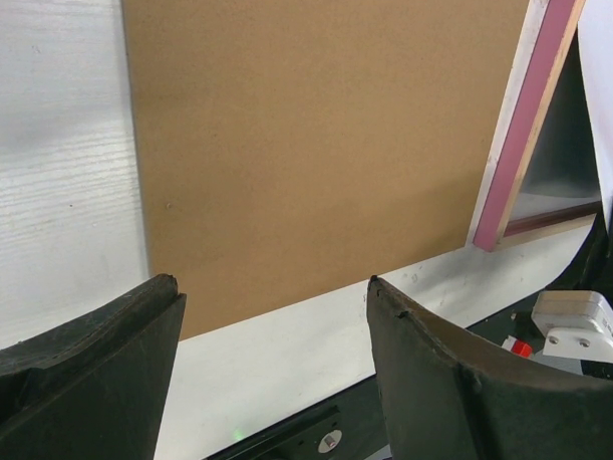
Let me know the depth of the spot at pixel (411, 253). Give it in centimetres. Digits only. 39.4
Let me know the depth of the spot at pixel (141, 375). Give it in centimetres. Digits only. 10.7
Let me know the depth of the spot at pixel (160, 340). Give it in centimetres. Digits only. 12.1
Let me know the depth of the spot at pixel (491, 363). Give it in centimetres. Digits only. 7.7
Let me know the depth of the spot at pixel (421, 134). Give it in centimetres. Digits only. 33.5
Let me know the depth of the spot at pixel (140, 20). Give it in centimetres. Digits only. 19.6
